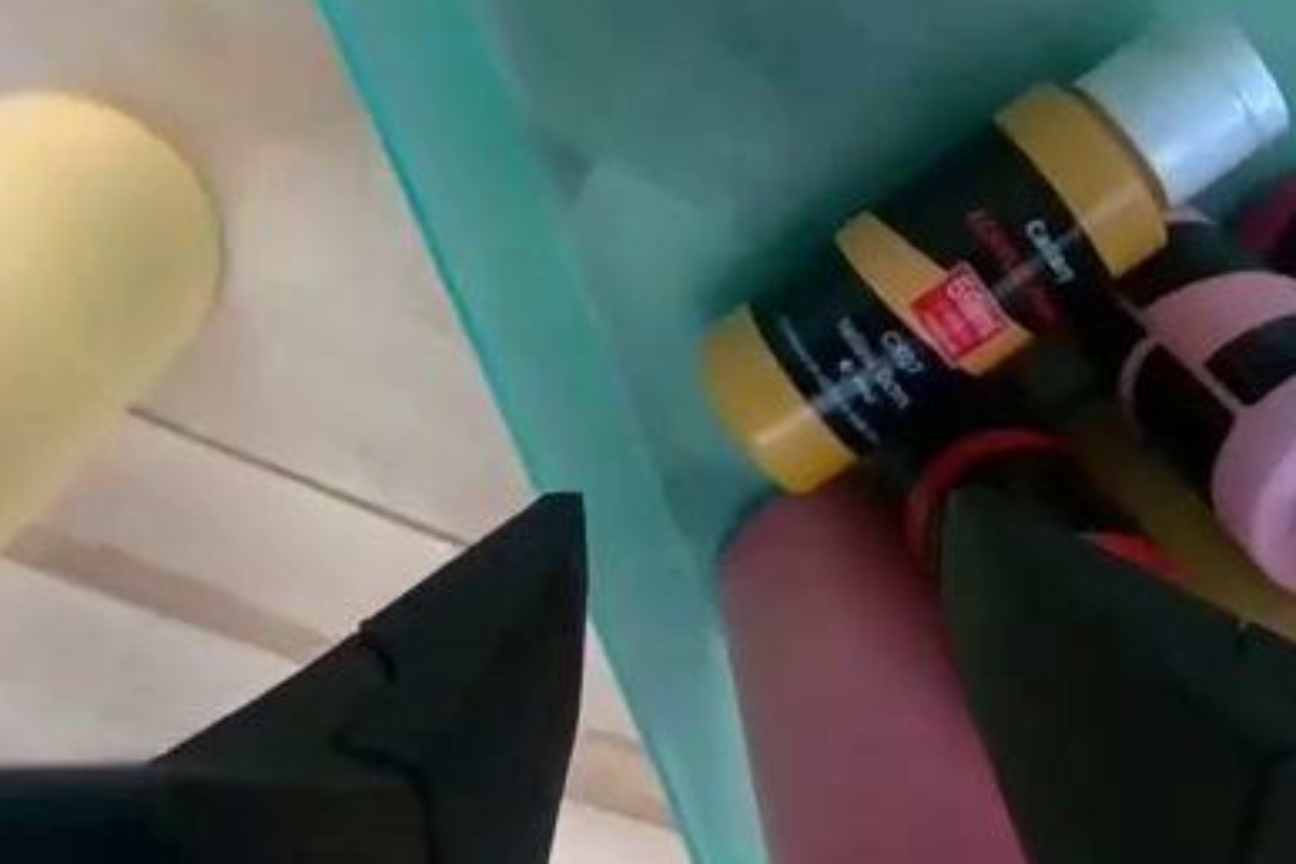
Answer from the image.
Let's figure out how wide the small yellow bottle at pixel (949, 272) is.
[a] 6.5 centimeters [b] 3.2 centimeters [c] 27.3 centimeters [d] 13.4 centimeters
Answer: b
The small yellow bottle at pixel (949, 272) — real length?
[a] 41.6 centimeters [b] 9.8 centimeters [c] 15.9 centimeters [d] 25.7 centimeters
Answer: b
